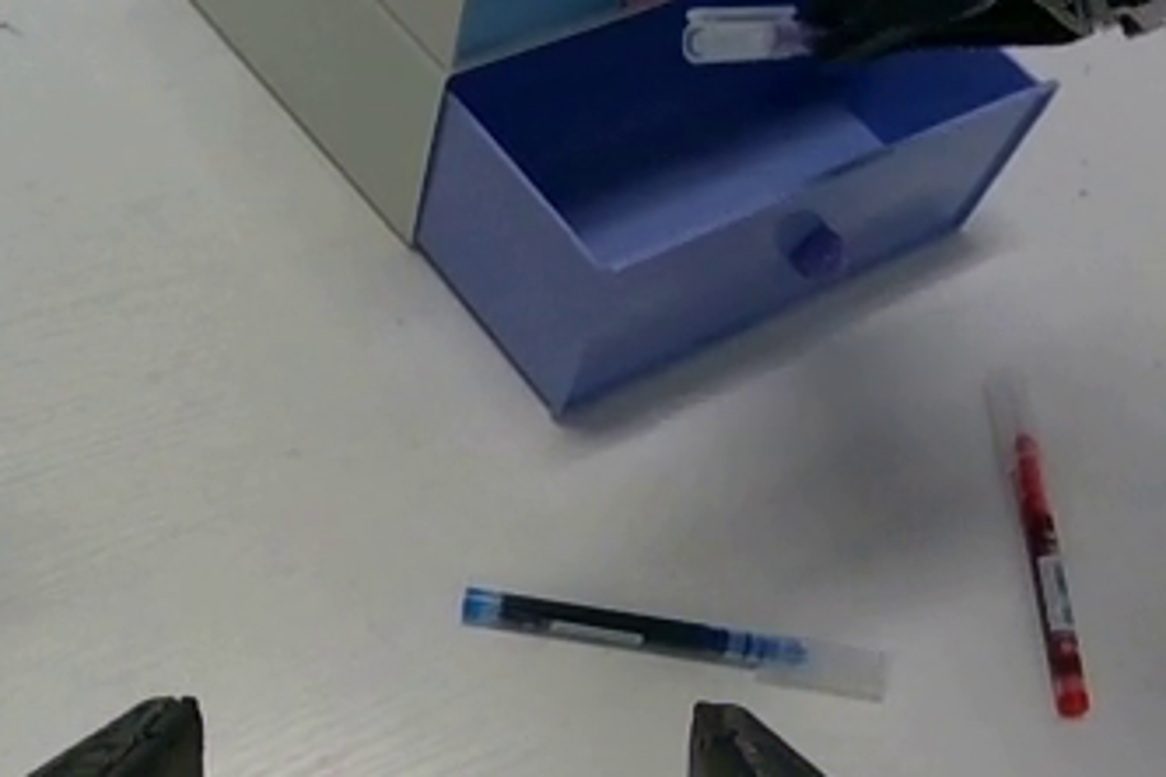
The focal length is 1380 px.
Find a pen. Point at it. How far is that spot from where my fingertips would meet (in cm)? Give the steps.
Where the fingertips would meet: at (438, 735), depth ≈ 14.9 cm
Pen: at (807, 663), depth ≈ 45.2 cm
Forward = object depth - fingertip depth = 45.2 - 14.9 = 30.3 cm
Right of the fingertips ≈ 11.0 cm
Down from the fingertips ≈ 1.0 cm
Total distance = √(forward² + right² + down²) = √(30.3² + 11.0² + 1.0²) = 32.3 cm
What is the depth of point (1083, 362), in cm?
55.3
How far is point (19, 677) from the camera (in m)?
0.396
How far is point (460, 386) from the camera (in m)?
0.482
